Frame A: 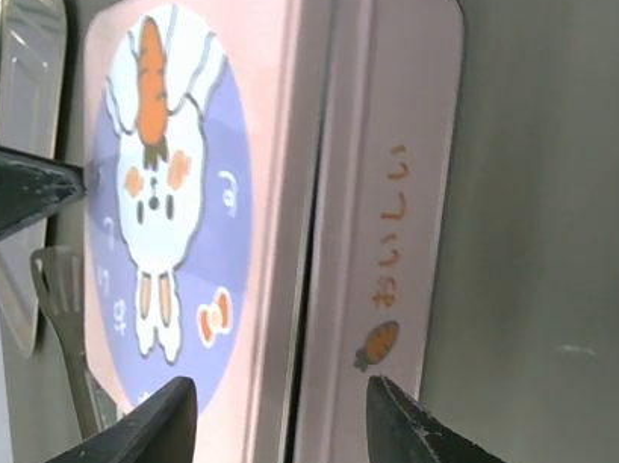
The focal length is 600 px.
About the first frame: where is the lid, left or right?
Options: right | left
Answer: left
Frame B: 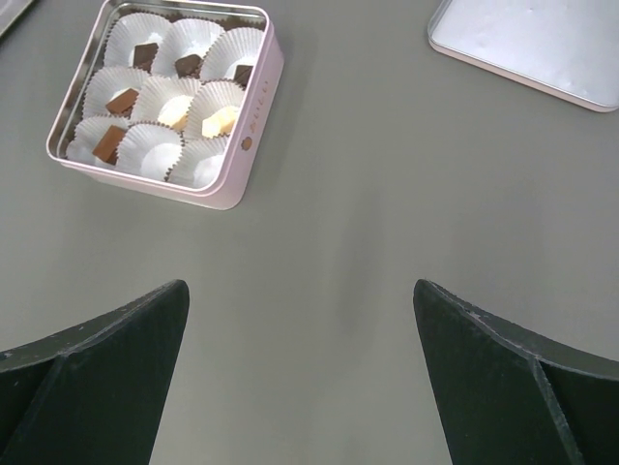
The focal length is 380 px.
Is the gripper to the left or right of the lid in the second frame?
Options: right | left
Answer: left
